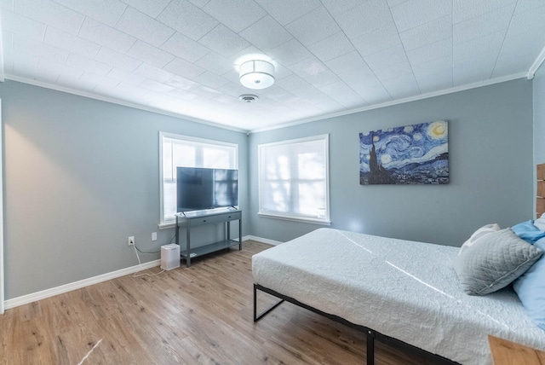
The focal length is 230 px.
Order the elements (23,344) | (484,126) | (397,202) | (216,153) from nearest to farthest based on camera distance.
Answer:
(23,344), (484,126), (397,202), (216,153)

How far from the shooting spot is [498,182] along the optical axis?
259 cm

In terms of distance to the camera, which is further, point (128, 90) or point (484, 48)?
point (128, 90)

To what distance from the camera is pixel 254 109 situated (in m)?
3.57

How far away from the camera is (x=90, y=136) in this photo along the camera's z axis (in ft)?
9.57

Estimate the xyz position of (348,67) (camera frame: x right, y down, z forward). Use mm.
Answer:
(760, -1142, 2281)

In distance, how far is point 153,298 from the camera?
2.56 metres

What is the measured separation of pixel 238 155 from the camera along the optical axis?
480 cm

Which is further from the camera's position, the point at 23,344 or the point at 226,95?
the point at 226,95

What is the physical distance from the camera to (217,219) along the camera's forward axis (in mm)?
3957

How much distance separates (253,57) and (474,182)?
2883 millimetres

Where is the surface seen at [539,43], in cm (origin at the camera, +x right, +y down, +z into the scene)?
(222, -116, 190)

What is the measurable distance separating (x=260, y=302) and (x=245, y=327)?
0.44 meters

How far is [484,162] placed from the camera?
8.73 feet

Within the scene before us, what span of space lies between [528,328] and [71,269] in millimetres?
4031

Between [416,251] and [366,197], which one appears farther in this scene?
[366,197]

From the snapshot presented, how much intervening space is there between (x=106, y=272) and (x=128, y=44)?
2.79 metres

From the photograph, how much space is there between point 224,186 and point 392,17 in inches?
133

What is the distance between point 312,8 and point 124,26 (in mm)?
1337

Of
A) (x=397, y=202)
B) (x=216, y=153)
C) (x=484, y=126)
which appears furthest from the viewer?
(x=216, y=153)

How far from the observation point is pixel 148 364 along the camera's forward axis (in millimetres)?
1637

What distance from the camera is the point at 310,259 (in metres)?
2.05

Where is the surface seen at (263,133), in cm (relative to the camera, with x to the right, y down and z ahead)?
(-19, -103, 480)
